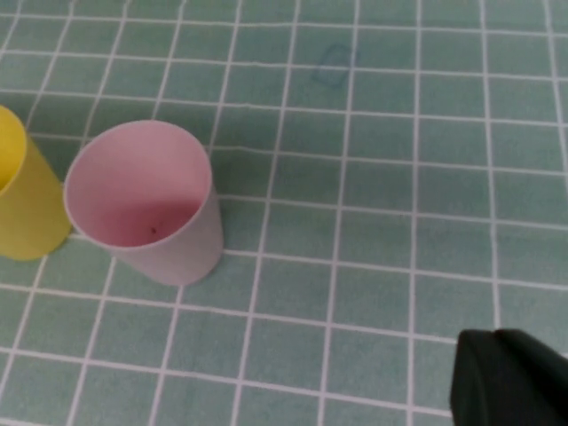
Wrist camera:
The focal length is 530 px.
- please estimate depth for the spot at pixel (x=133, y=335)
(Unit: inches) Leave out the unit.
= 13.6
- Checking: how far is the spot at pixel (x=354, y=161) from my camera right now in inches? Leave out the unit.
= 15.6
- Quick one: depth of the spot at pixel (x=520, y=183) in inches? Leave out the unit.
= 14.8
